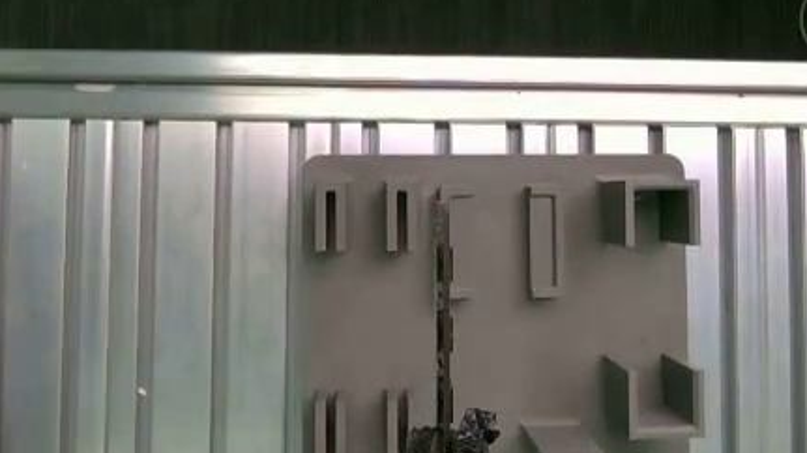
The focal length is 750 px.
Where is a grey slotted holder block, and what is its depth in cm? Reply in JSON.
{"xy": [570, 289], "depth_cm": 39.9}
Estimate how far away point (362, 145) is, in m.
0.406
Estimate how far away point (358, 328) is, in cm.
39.4
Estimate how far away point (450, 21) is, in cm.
123.4
